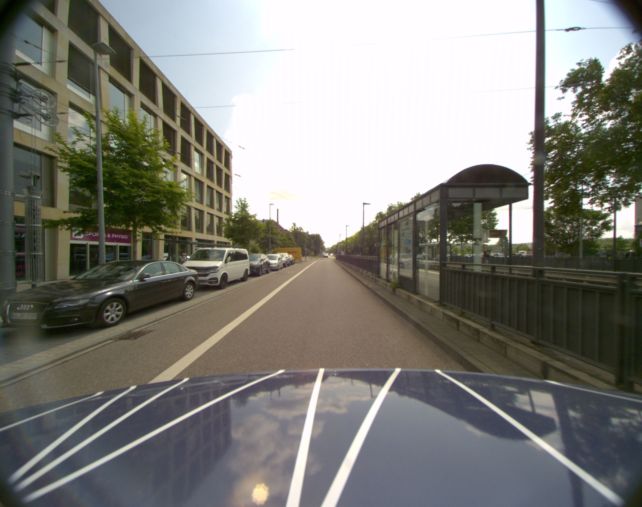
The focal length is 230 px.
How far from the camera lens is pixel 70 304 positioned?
4407mm

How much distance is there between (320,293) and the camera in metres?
9.32

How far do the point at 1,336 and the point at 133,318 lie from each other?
2.12 meters

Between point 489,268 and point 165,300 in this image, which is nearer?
point 165,300

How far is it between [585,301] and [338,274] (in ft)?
41.7

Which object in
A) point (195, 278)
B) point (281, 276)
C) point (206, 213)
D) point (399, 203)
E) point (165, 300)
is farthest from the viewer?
point (399, 203)

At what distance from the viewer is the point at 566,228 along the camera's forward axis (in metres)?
35.8

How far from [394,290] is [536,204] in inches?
197

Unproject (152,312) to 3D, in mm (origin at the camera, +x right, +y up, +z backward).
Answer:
(-5149, -1693, -6834)

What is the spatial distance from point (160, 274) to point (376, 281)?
7.93m

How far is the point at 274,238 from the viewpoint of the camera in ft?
128

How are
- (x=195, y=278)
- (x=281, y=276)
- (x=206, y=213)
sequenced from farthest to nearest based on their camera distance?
(x=206, y=213), (x=281, y=276), (x=195, y=278)

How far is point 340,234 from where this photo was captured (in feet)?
134

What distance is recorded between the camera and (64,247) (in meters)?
13.5

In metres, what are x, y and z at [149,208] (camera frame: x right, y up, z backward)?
(-9.22, 2.55, -12.06)

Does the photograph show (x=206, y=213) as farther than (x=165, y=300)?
Yes

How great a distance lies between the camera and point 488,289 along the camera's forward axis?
3.28 meters

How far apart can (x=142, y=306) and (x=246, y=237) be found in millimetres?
19670

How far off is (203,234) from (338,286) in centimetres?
2442

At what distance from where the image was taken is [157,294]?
633 centimetres

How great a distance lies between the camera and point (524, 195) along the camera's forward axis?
182 inches

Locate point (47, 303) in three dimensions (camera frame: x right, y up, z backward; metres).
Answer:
(-5.35, -0.92, -4.39)
